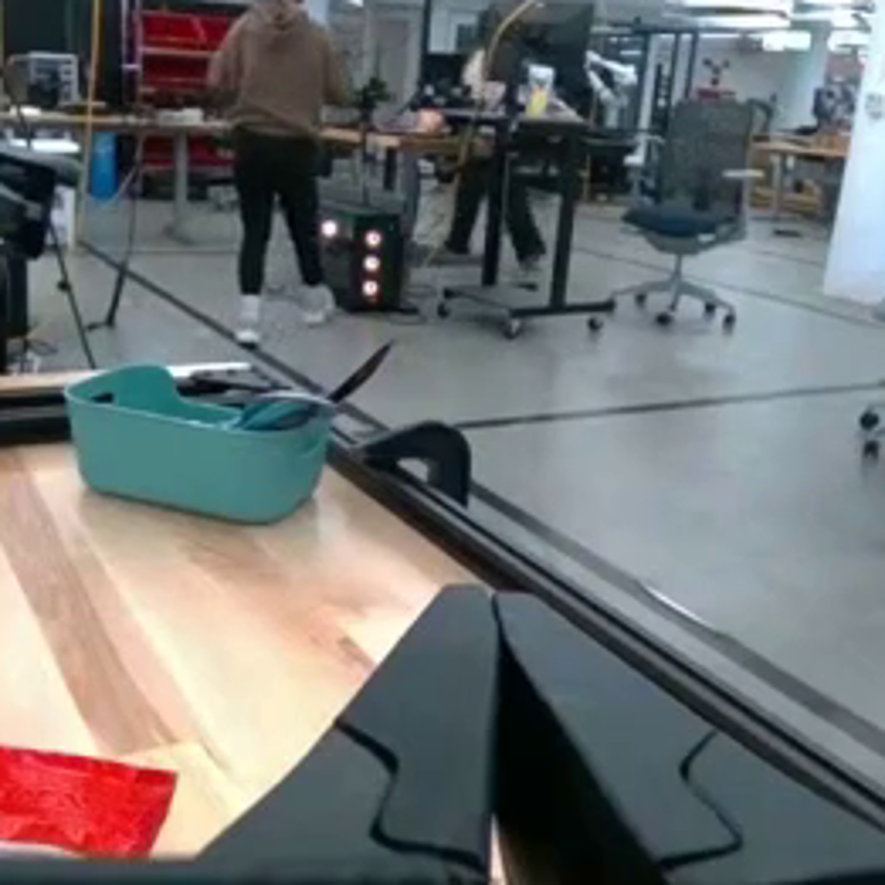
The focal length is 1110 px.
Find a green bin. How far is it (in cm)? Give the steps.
Pixel: (161, 449)
Endpoints: (68, 416), (320, 470)
Apparent size = √((320 − 68)² + (470 − 416)²) = 258 px
Actual size ≈ 15.4 cm
Depth = focal length × actual size / apparent size = 1110 × 15.4 / 258 = 66.3 cm
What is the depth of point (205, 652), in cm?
50.0
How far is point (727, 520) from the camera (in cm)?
324.9
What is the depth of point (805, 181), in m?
6.278
